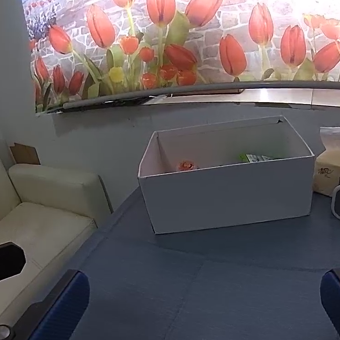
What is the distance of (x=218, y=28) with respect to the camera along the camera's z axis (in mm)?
595

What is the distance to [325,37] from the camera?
503 mm

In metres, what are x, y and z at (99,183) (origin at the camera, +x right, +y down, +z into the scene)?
(-0.280, 0.050, 1.088)

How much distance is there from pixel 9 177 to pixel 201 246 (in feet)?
4.135

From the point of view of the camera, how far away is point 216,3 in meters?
0.565

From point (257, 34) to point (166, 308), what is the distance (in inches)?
22.84

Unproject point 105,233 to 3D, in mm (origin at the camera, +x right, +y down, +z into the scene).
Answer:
(-129, 123, 533)

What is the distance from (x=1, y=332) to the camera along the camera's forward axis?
6.6cm

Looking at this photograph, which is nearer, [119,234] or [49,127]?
[119,234]

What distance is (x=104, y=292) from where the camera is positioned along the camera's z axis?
0.402 metres

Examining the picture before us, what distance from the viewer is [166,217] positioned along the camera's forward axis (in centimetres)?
48.2

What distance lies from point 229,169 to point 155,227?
0.171 meters

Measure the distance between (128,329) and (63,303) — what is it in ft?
0.975

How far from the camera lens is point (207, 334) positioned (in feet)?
1.008

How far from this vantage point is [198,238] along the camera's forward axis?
47.1 centimetres

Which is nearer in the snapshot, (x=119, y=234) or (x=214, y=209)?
(x=214, y=209)

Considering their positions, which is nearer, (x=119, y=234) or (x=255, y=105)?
(x=119, y=234)

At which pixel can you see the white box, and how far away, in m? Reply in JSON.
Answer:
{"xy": [230, 195], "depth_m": 0.448}
